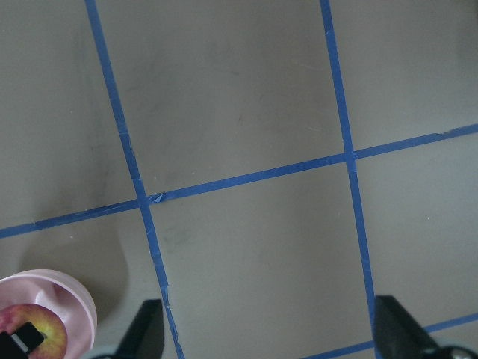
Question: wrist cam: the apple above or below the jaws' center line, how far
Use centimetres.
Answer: down by 8.7

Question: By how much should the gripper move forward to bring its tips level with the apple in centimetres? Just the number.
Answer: 15.8

